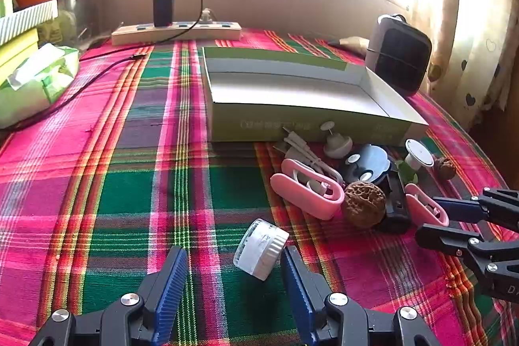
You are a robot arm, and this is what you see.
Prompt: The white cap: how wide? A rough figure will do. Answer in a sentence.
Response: The white cap has a width of 2 cm.

